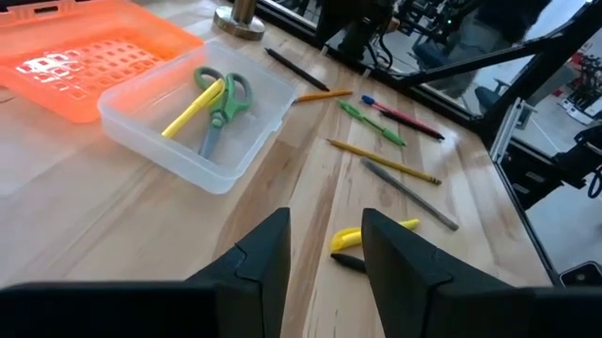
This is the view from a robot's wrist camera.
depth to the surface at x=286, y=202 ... 30.6 centimeters
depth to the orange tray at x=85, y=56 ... 33.0 centimeters
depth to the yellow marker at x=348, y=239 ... 29.0 centimeters
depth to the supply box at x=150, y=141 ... 24.4 centimeters
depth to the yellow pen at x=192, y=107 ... 31.7 centimeters
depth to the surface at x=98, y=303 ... 3.4 centimeters
